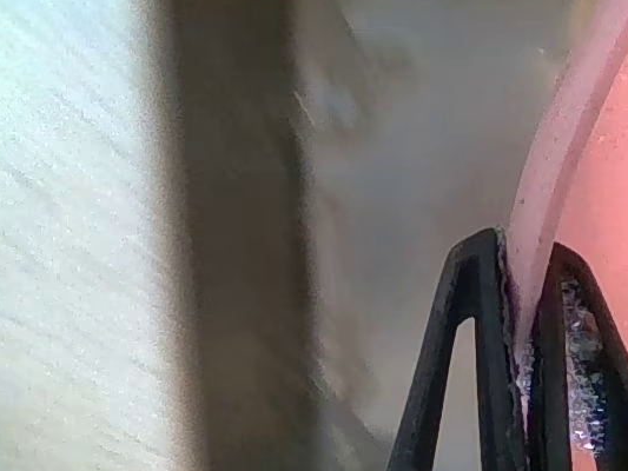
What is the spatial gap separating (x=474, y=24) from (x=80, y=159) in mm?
272

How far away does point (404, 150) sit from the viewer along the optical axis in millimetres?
454

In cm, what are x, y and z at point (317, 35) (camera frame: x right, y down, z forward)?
(0.4, -11.4, 45.5)

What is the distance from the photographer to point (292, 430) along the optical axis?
1.350 ft

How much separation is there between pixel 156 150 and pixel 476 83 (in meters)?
0.25

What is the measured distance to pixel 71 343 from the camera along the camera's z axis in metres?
0.26

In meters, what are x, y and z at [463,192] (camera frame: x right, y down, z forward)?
(0.090, -0.026, 0.452)

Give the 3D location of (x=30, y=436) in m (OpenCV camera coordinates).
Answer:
(-0.090, 0.065, 0.258)

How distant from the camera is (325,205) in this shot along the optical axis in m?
0.46

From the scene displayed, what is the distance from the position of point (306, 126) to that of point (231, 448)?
0.714 ft

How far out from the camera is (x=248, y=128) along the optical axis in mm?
358

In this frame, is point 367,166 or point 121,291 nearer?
point 121,291

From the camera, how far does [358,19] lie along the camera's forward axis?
45.3 centimetres

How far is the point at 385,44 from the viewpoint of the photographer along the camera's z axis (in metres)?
0.45

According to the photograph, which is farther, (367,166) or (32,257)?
(367,166)

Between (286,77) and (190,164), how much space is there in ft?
0.59

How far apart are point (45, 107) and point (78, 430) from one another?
0.10 metres

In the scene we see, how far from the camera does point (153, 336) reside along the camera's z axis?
254 millimetres

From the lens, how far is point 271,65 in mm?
407

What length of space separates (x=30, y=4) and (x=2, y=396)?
0.12 metres

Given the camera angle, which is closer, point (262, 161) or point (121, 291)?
point (121, 291)
